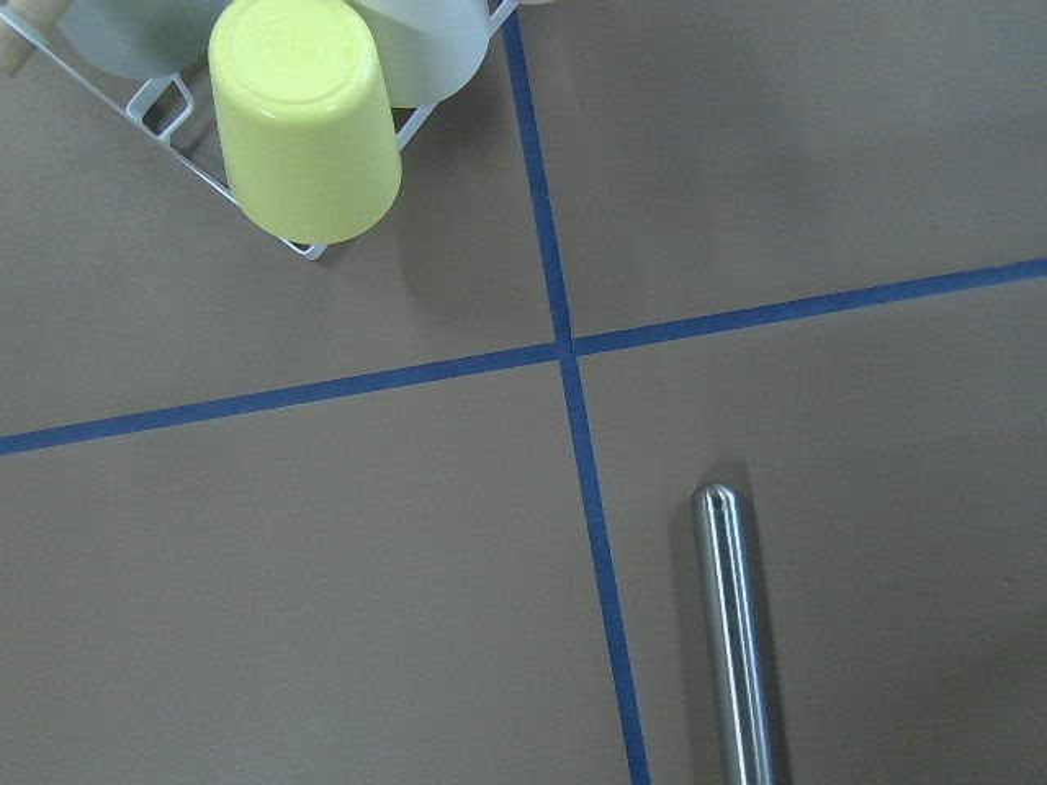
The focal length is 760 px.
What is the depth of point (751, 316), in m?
0.405
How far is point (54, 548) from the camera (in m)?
0.414
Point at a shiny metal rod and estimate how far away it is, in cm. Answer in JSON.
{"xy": [717, 515], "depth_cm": 38.5}
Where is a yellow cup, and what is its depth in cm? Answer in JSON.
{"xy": [306, 134], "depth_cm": 26.8}
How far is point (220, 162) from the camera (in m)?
0.419
